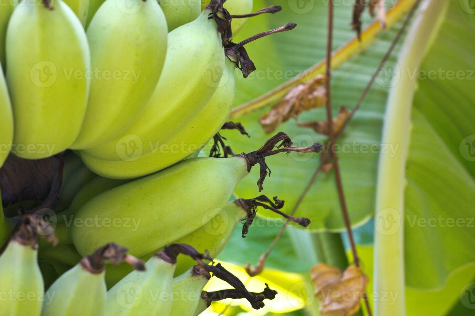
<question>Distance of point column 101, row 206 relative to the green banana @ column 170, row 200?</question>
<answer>approx. 37mm</answer>
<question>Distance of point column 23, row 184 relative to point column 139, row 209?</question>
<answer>approx. 70mm</answer>
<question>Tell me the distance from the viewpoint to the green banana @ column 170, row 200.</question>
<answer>approx. 317mm</answer>
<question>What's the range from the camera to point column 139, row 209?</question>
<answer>approx. 315mm</answer>
